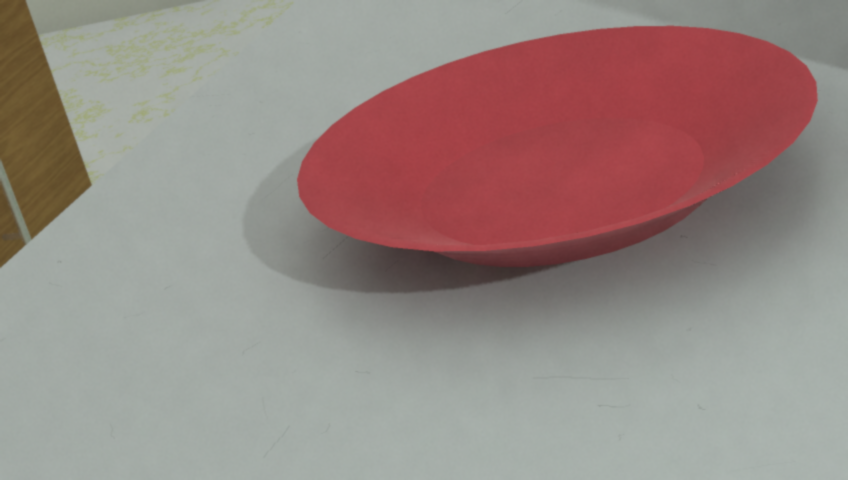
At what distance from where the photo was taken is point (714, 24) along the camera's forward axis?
19.52 inches

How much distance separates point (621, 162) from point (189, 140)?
0.579 ft

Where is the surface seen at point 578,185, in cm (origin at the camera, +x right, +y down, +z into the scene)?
(4.3, -1.5, 39.5)

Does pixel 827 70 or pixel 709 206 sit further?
pixel 827 70

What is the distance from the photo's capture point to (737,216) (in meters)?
0.37

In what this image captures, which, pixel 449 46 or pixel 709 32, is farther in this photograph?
pixel 449 46

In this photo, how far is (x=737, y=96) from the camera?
40.4cm

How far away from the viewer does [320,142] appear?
0.42 m

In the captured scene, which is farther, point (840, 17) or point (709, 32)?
point (840, 17)

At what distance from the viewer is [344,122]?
1.412 feet

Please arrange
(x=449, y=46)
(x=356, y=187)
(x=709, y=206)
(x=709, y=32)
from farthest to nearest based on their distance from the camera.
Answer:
(x=449, y=46) → (x=709, y=32) → (x=356, y=187) → (x=709, y=206)

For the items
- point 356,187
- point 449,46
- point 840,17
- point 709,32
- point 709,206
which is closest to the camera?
point 709,206

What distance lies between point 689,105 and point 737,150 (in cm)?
4.2

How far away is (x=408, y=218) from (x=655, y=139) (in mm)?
77

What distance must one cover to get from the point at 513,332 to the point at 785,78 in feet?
0.38

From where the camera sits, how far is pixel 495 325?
345mm

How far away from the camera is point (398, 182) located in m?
0.41

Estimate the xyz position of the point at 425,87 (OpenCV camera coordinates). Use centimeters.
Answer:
(0.0, -4.8, 44.8)

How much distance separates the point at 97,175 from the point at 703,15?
7.969ft

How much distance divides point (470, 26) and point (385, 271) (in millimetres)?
195

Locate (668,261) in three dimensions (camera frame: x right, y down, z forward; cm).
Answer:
(6.1, 0.5, 35.4)

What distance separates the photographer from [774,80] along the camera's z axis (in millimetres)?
395

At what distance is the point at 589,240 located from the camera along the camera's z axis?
34.2cm
